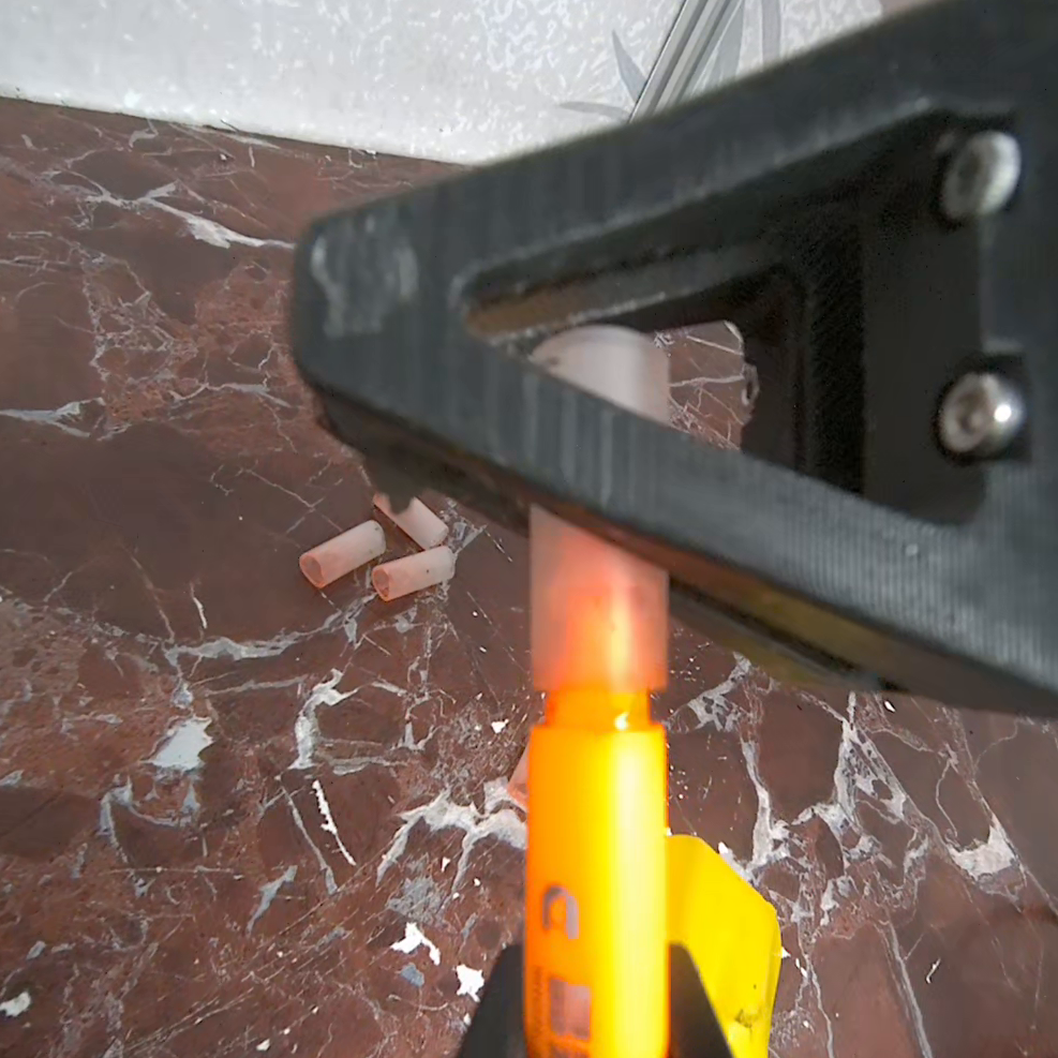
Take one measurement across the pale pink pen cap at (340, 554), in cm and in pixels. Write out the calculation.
True span ≈ 3.8 cm
Edge pixels: (305, 574), (382, 531)
Span in pixels = √((382 − 305)² + (574 − 531)²) = 88 px
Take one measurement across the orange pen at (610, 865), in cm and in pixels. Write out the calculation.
True span ≈ 1.3 cm
Edge pixels: (526, 865), (665, 866)
Span in pixels = √((665 − 526)² + (866 − 865)²) = 139 px
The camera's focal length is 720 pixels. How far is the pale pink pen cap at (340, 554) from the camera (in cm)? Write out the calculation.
Distance from the camera = focal length × true span ÷ span in pixels = 720 × 3.8 ÷ 88 = 31.1 cm
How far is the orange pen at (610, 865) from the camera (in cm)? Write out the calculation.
Distance from the camera = focal length × true span ÷ span in pixels = 720 × 1.3 ÷ 139 = 6.7 cm
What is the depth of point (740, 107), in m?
0.068
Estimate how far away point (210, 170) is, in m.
0.438
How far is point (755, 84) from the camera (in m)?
0.068
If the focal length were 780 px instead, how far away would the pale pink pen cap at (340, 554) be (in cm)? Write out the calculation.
Distance from the camera = focal length × true span ÷ span in pixels = 780 × 3.8 ÷ 88 = 33.7 cm
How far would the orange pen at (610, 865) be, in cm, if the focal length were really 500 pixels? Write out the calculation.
Distance from the camera = focal length × true span ÷ span in pixels = 500 × 1.3 ÷ 139 = 4.7 cm
